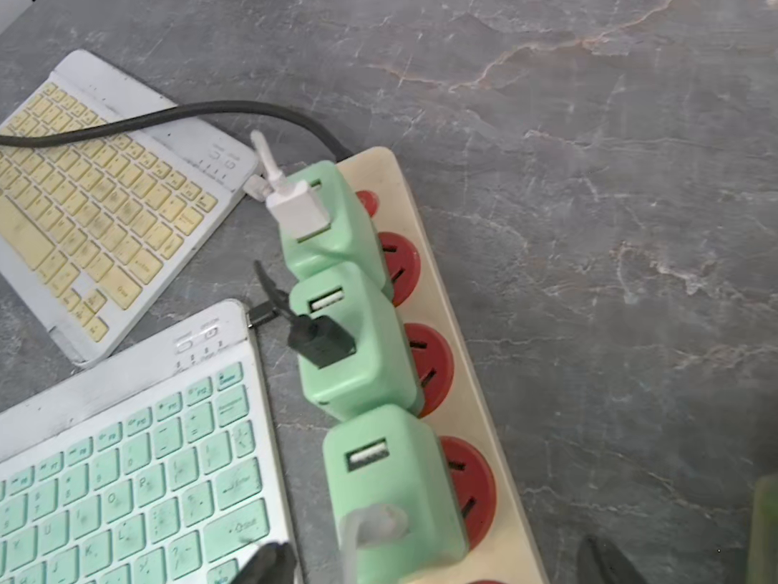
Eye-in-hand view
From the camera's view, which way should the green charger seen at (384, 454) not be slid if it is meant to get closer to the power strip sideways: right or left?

left

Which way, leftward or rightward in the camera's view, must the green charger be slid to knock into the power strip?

rightward

